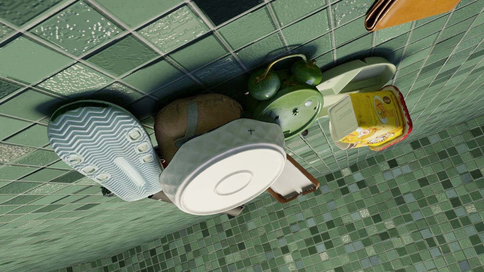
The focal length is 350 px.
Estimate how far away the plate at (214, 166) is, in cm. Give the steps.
Edges: (162, 191), (284, 136)
Actual span across the line of sight ≈ 20.3 cm
Apparent span = √((284 - 162)² + (191 - 136)²) = 134 px
Depth = focal length · actual span / apparent span = 350 · 20.3 / 134 = 53.0 cm
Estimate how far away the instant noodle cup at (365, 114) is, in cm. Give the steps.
Edges: (329, 119), (411, 119)
Actual span across the line of sight ≈ 16.4 cm
Apparent span = 411 - 329 = 82 px
Depth = focal length · actual span / apparent span = 350 · 16.4 / 82 = 70.0 cm
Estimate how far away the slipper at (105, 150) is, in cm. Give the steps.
Edges: (49, 119), (162, 189)
Actual span across the line of sight ≈ 19.3 cm
Apparent span = √((162 - 49)² + (189 - 119)²) = 133 px
Depth = focal length · actual span / apparent span = 350 · 19.3 / 133 = 50.8 cm
